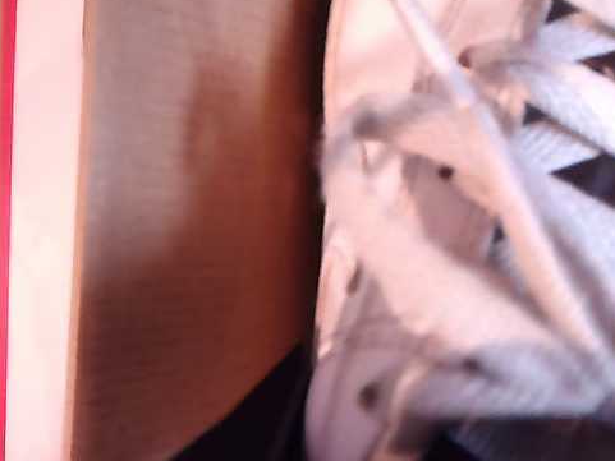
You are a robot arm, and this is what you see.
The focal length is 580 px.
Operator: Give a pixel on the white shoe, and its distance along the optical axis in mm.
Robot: column 510, row 185, 98 millimetres
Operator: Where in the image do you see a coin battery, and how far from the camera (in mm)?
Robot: not in this picture
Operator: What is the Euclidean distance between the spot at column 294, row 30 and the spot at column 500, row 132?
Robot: 69 millimetres
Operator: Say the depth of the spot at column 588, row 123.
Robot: 105 millimetres
